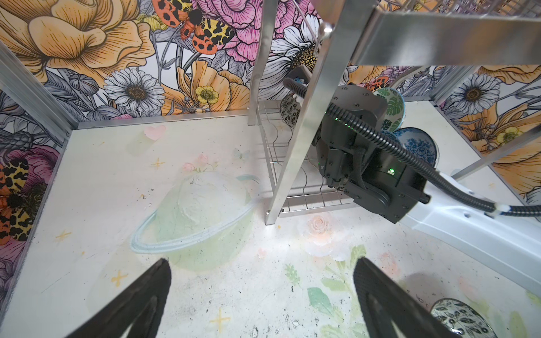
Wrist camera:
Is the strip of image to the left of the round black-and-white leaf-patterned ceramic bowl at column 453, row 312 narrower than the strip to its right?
no
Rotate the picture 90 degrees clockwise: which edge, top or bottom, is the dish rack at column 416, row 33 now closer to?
bottom
